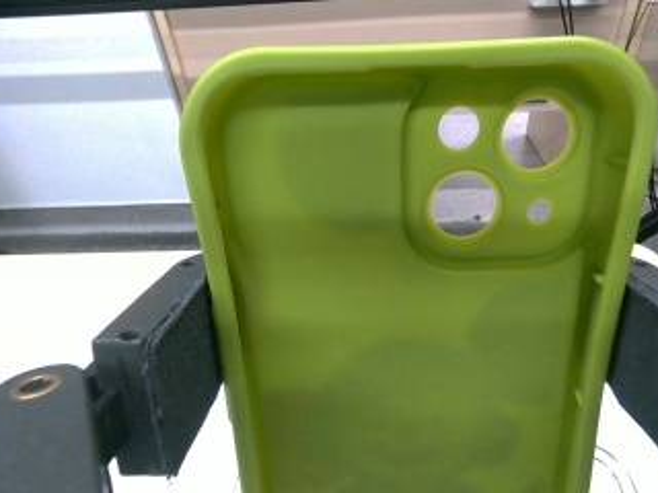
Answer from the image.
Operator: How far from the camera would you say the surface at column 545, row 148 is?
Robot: It's about 1.570 meters away.
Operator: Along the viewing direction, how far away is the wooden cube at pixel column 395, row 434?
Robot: I'd need a view that shows the wooden cube, and this one doesn't.
